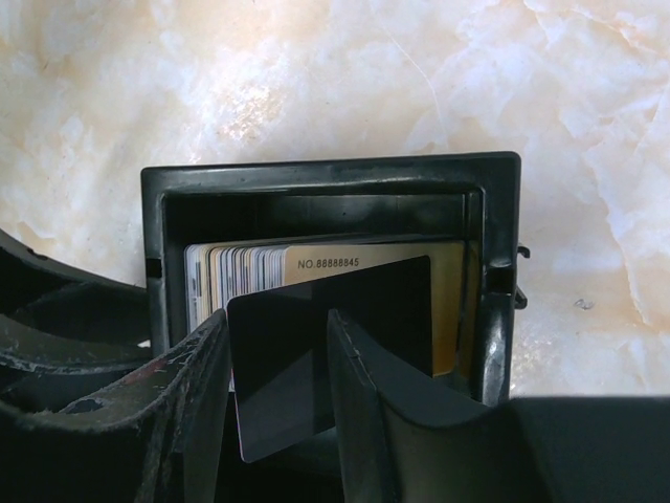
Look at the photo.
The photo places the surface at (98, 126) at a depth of 24.1 cm.
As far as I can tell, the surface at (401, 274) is 15.2 cm from the camera.
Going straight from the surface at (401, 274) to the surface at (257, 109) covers 11.9 cm.
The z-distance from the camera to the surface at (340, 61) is 20.8 cm.
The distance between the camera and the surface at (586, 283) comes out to 19.7 cm.
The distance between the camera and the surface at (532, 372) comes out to 20.6 cm.
